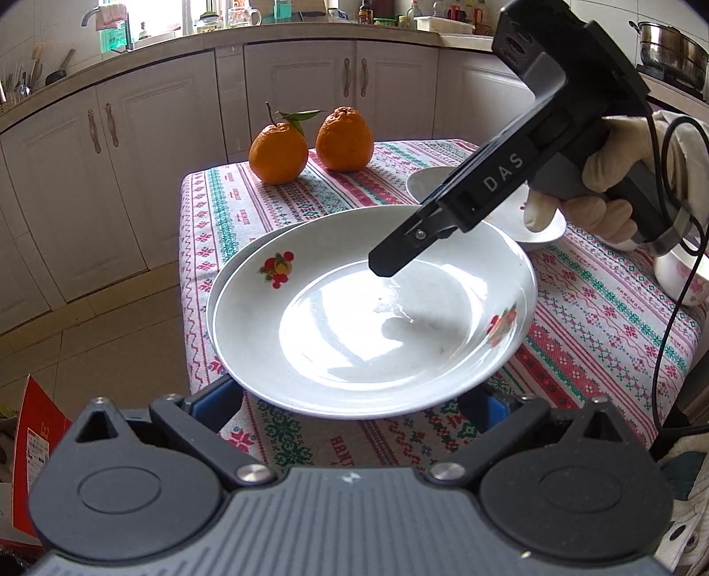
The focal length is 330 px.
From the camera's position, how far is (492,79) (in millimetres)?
870

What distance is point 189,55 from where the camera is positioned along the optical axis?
0.670m

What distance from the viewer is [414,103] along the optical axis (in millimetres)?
1120

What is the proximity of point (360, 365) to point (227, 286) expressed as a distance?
8.9cm

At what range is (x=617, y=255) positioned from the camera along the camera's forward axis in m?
0.309

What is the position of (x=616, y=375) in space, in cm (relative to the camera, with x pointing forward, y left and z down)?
(18.2, -19.7, 5.8)

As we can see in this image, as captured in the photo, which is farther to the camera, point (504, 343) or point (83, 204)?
point (83, 204)

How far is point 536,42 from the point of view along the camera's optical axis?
0.350 feet

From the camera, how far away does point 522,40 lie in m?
0.119

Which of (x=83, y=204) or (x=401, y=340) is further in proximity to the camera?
(x=83, y=204)

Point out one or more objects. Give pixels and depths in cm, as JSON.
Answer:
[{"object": "patterned tablecloth", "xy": [598, 318], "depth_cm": 22.9}]

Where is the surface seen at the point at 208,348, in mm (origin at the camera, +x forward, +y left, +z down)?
(205, 95, 34)

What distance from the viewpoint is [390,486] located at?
55 millimetres

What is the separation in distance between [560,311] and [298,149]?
13.72 inches

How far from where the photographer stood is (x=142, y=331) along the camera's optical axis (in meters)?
0.963

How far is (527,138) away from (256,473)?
0.146 m

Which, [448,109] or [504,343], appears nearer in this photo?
[504,343]

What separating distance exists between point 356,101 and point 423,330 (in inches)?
43.71
